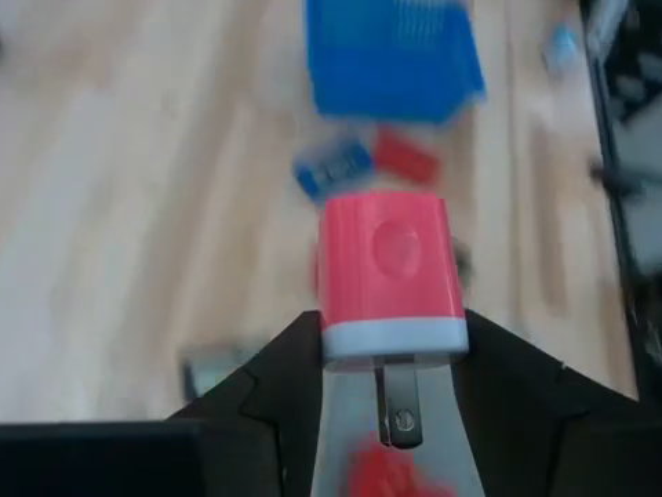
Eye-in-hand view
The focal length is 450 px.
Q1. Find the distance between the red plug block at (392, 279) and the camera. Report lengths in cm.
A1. around 8.8 centimetres

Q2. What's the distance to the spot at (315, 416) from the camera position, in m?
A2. around 0.088 metres

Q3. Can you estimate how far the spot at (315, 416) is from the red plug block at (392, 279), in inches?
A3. around 1.2 inches

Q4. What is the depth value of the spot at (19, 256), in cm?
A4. around 31.8 centimetres

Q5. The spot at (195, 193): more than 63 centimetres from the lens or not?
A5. nope

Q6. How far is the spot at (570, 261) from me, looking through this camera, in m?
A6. around 0.397 metres

